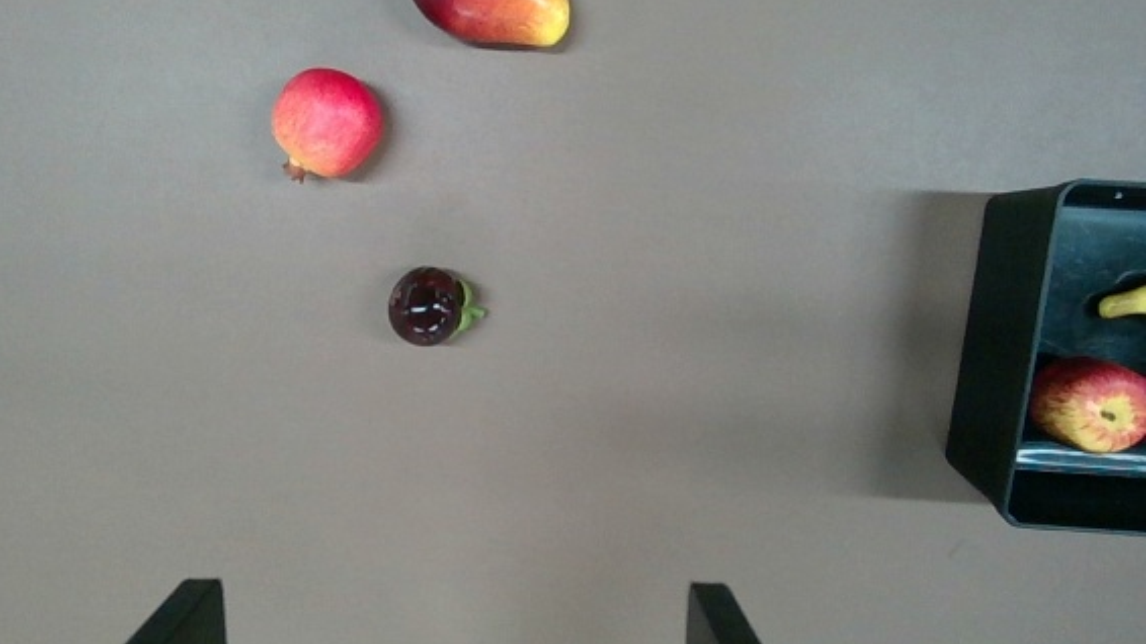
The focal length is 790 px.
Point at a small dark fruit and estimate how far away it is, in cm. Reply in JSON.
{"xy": [432, 308], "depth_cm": 59.8}
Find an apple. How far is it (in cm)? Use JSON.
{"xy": [1086, 399], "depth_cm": 56.7}
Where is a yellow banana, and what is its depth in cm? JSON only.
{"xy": [1116, 304], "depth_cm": 59.3}
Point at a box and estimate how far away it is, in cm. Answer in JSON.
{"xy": [1031, 233], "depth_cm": 53.7}
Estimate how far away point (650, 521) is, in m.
0.671
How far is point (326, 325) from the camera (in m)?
0.658
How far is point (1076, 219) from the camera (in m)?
0.604
